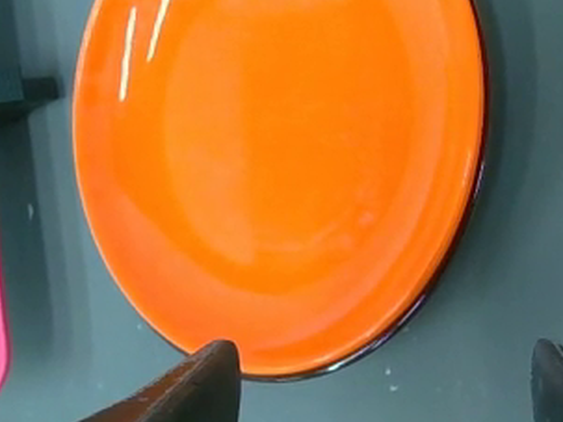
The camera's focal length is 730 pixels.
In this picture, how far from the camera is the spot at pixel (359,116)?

Approx. 20.8 centimetres

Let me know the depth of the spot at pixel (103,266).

Approx. 29.8 centimetres

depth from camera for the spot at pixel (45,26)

Approx. 31.7 centimetres

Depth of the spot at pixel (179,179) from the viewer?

Approx. 25.0 centimetres

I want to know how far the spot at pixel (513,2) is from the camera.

Approx. 19.3 centimetres

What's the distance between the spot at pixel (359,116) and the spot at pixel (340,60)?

Approx. 1.7 centimetres

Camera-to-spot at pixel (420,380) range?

Approx. 21.0 centimetres

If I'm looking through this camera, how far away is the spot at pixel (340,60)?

Approx. 21.2 centimetres

